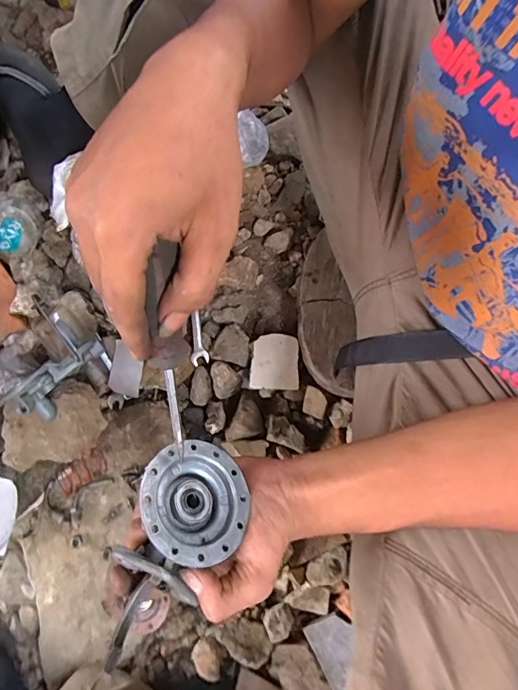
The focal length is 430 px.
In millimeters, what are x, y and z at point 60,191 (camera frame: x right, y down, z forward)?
(-242, -186, 481)

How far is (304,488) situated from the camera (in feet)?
1.095

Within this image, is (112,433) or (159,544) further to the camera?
(112,433)

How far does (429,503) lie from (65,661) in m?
0.445

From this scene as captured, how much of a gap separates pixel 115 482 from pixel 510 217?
47.7 cm

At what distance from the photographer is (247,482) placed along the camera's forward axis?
334mm

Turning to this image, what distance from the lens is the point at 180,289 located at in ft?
0.692

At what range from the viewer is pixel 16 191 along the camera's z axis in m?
0.543

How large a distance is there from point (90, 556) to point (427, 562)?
36.5cm

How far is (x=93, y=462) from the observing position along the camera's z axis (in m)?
0.533

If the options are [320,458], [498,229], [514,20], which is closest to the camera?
[514,20]

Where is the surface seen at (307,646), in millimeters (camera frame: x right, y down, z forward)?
(47, 331, 534)

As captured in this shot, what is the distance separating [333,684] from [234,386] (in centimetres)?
33.2

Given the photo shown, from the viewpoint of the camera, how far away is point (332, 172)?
1.378ft

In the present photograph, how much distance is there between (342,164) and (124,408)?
1.276 feet

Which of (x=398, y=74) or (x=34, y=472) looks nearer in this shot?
(x=398, y=74)

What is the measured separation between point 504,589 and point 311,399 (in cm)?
27.4

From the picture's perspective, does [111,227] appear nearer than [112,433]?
Yes

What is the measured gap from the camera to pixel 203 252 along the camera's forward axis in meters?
0.204

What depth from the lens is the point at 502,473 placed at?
1.025 ft

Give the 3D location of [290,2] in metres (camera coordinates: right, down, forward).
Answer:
(0.020, -0.236, 0.281)

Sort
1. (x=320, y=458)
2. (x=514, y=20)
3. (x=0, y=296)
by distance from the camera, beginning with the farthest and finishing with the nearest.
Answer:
(x=0, y=296) → (x=320, y=458) → (x=514, y=20)

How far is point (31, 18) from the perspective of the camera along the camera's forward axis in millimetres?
596
